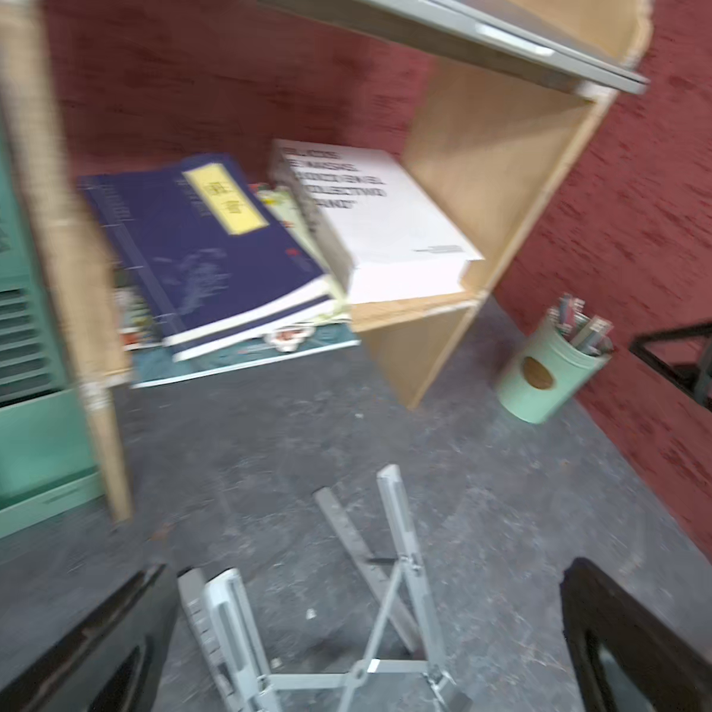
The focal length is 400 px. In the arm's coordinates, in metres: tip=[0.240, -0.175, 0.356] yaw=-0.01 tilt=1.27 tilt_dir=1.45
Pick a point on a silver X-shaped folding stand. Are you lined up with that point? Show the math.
Silver X-shaped folding stand: pixel (381, 617)
Spot straight below the gripper: below the image
Gap right in the image ≈ 0.098 m
Gap up in the image ≈ 0.056 m
Image right, in the arm's axes = (cos(yaw), sin(yaw)) = (cos(-0.01), sin(-0.01)) = (1.000, -0.010)
Image up, in the arm's axes = (-sin(yaw), cos(yaw)) = (0.010, 1.000)
Move = gap right · image right + gap up · image up = 0.098 · (1.000, -0.010) + 0.056 · (0.010, 1.000) = (0.099, 0.055) m
Target = tip + move = (0.240, -0.175) + (0.099, 0.055) = (0.339, -0.120) m
Length of the move = √(0.099² + 0.055²) = 0.113 m
Lined up (within 0.02 m)? 0.113 ≥ 0.02, so no
